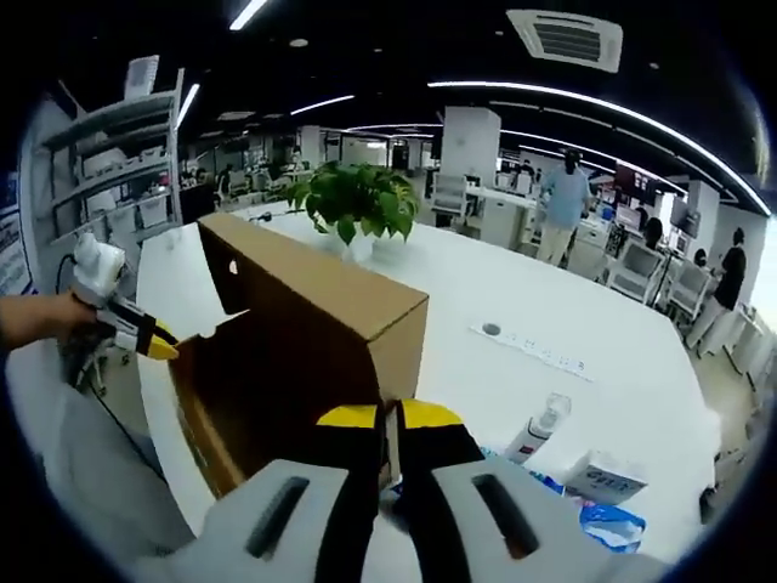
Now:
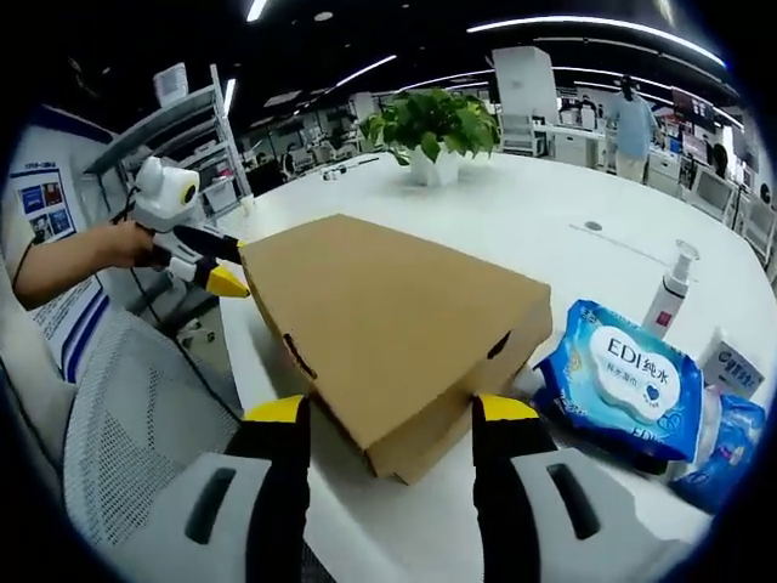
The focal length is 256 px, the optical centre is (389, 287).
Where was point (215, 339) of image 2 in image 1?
[129, 363]
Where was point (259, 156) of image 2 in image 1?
[199, 170]
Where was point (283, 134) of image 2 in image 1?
[228, 151]
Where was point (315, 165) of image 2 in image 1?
[249, 191]
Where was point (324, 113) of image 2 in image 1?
[271, 138]
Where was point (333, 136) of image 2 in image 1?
[273, 164]
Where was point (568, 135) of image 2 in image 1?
[499, 201]
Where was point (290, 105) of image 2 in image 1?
[241, 123]
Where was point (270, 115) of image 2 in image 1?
[220, 129]
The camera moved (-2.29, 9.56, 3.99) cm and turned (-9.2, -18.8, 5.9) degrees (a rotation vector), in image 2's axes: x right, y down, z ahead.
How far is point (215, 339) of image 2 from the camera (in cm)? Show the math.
In image 1: (129, 363)
Lens distortion: too large to triangulate
Depth by eye ~ 158.8 cm
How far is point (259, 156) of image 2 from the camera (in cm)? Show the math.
In image 1: (199, 170)
Lens distortion: too large to triangulate
Depth by eye ~ 488.6 cm
